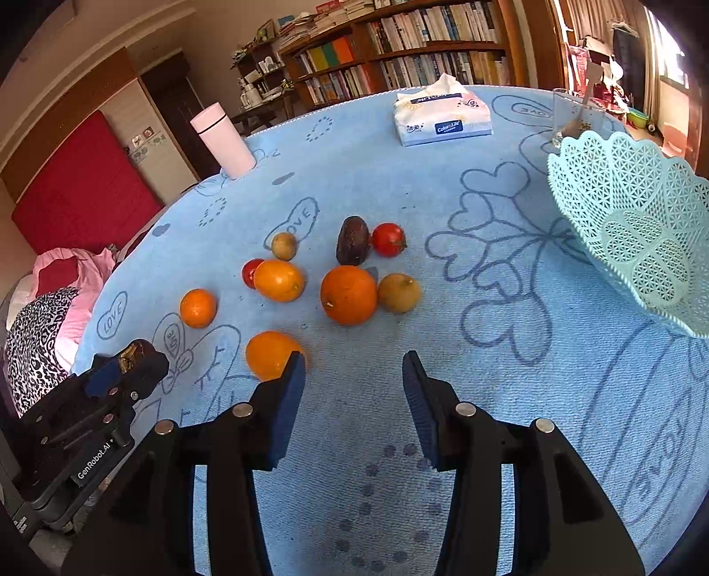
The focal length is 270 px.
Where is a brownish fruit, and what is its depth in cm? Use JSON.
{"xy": [399, 293], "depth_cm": 16.8}
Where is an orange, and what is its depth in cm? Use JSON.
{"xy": [348, 290], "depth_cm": 16.7}
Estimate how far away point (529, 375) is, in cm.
12.4
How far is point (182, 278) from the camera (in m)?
0.30
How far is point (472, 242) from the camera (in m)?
0.19
